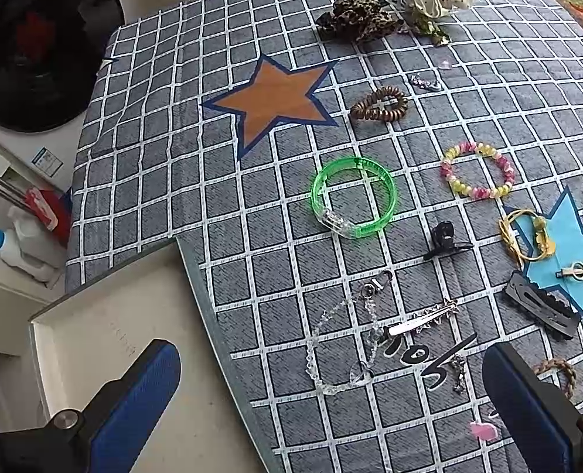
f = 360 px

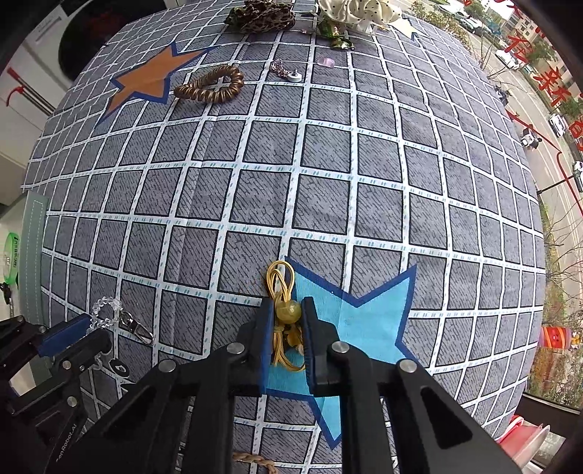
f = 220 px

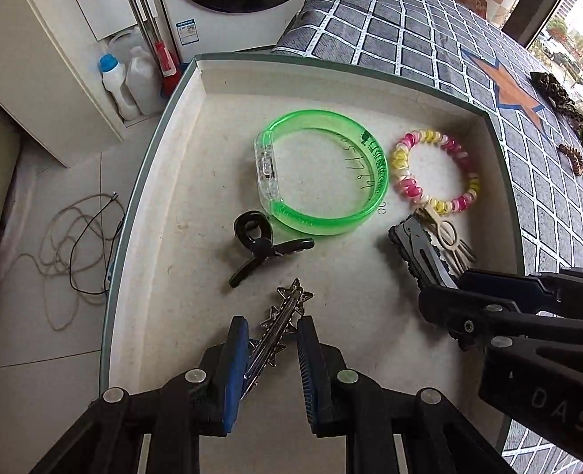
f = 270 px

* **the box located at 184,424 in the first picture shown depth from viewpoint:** 10.9 inches
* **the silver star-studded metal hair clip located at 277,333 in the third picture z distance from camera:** 4.8 inches
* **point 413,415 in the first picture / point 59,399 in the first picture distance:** 13.8 inches
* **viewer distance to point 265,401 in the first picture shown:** 10.9 inches
